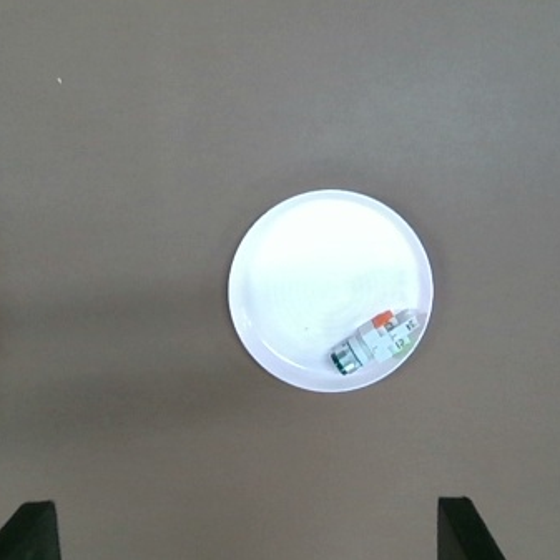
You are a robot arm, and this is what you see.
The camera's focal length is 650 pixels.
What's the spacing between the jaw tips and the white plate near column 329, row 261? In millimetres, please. 436
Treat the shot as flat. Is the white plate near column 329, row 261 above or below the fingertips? above
